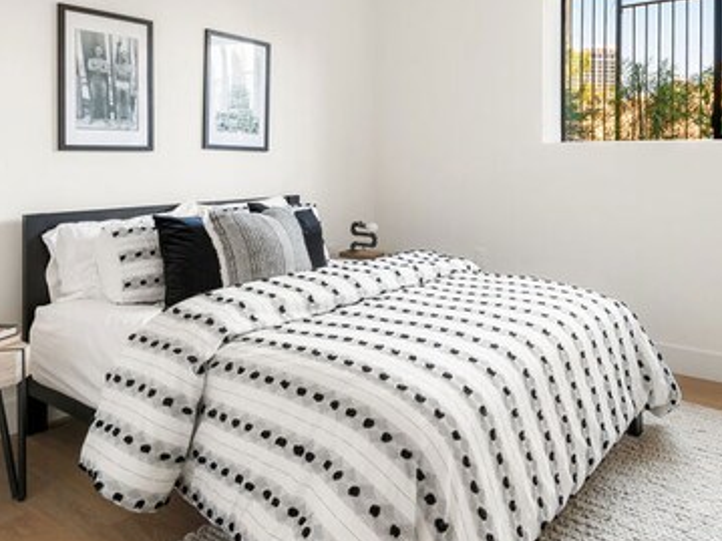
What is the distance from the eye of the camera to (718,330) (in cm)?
331

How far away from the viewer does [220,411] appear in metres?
1.87

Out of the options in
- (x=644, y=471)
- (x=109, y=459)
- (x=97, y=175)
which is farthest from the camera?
(x=97, y=175)

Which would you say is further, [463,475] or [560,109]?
[560,109]

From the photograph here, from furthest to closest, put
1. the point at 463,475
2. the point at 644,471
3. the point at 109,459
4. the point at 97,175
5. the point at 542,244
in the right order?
the point at 542,244 > the point at 97,175 > the point at 644,471 > the point at 109,459 > the point at 463,475

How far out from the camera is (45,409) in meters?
2.99

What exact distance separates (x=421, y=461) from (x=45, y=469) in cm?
176

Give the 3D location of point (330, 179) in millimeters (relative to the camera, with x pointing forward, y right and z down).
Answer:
(4342, -188, -600)

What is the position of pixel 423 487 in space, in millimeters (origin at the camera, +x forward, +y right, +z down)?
(1447, 140, 474)

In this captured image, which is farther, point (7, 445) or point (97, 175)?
point (97, 175)

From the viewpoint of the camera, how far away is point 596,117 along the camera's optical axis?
3.88 meters

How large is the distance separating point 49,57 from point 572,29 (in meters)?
2.86

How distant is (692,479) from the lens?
2293 millimetres

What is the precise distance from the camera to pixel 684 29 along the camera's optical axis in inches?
137

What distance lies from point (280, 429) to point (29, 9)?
2199mm

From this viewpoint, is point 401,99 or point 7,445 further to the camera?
point 401,99

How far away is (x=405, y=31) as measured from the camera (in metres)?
4.40

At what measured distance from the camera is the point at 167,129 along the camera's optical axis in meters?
3.37

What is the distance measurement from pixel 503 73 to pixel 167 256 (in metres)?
2.39

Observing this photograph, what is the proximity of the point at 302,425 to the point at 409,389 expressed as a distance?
0.28m

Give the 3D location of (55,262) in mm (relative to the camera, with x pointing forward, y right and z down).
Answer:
(2865, -1273, -37)

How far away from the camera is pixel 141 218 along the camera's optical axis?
9.43 feet

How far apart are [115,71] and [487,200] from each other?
2.23m
